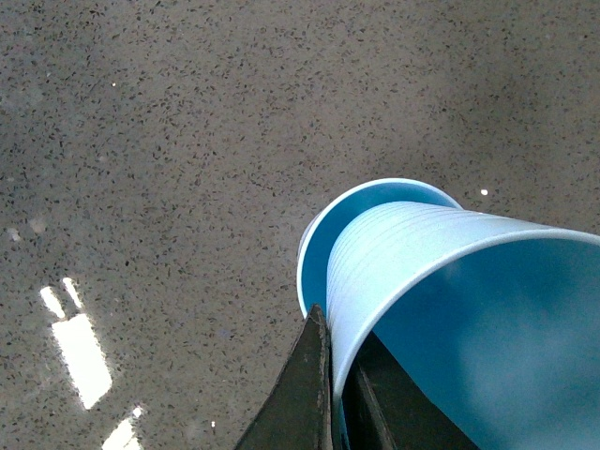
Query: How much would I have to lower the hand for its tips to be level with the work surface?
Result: around 12.3 cm
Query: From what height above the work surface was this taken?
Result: around 22.1 cm
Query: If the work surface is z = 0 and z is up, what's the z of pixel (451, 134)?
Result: around 0.0 cm
